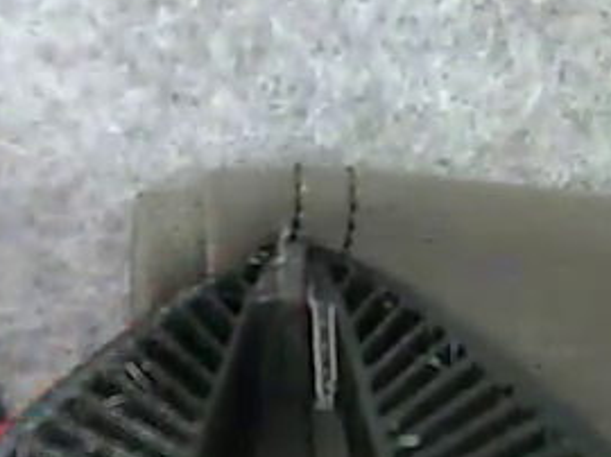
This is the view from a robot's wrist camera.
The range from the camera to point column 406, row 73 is 12.1 cm.
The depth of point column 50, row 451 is 9.1 cm.
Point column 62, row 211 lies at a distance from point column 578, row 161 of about 6.2 cm.
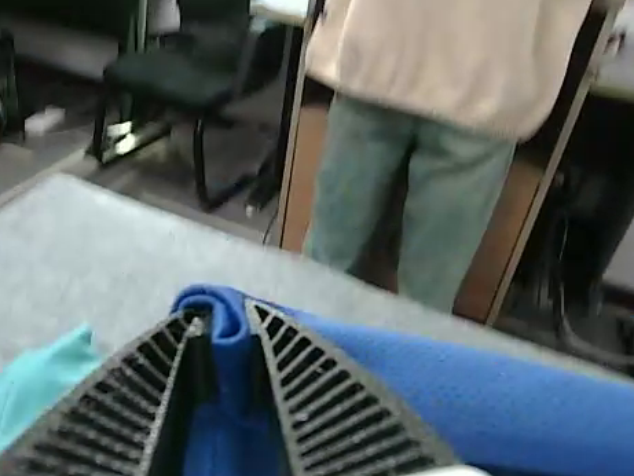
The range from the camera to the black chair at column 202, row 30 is 215.0 cm.
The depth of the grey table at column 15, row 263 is 59.6 cm.
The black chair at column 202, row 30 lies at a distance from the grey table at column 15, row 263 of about 173.0 cm.
